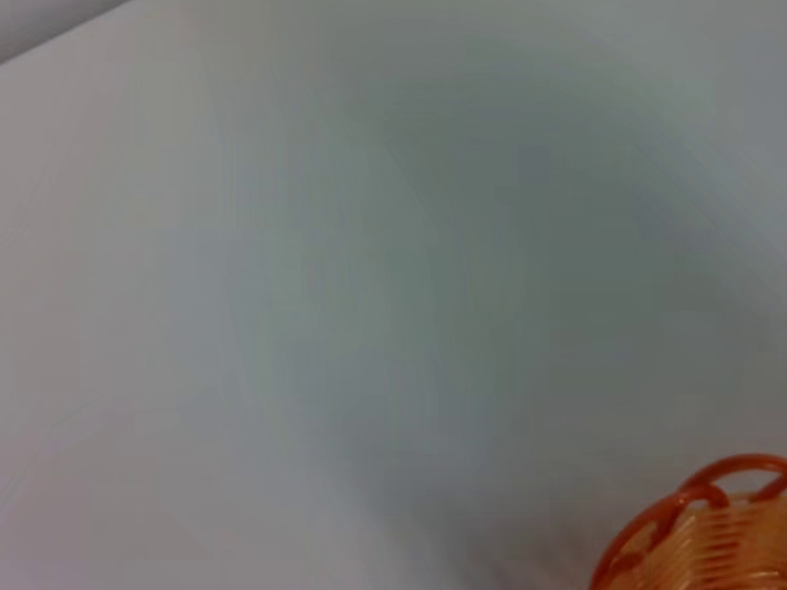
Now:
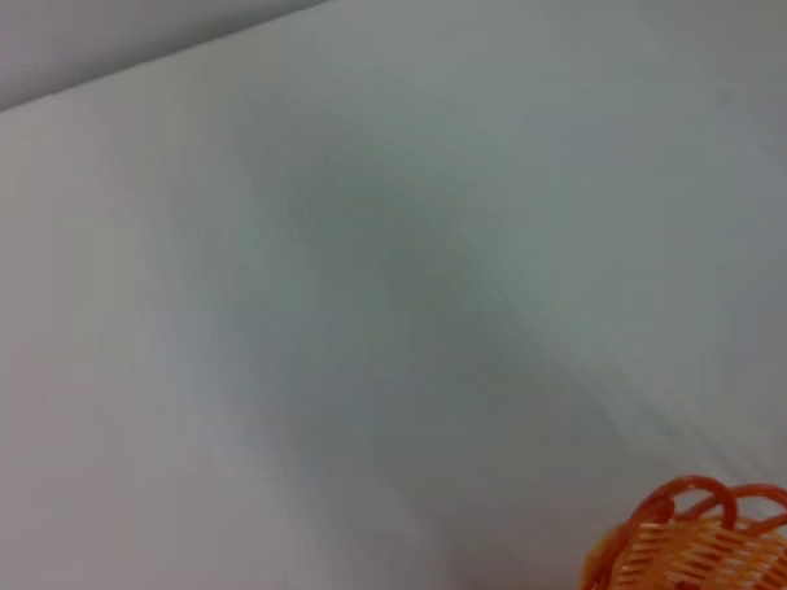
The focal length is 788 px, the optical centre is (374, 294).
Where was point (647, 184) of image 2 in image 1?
out of view
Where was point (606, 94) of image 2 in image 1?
out of view
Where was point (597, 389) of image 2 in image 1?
[777, 267]
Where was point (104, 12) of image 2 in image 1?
out of view
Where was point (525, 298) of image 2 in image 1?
[683, 169]
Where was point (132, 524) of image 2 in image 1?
[265, 437]
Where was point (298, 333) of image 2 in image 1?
[422, 228]
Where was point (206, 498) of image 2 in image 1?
[339, 408]
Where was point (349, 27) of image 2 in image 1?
out of view
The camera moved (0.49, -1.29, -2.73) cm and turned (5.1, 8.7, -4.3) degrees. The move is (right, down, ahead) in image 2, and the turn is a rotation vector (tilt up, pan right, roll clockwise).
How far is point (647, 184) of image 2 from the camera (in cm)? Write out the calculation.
In image 1: out of view, so can't triangulate
Estimated depth ≈ 35.9 cm
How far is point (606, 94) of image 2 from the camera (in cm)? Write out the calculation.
In image 1: out of view, so can't triangulate
Estimated depth ≈ 38.2 cm
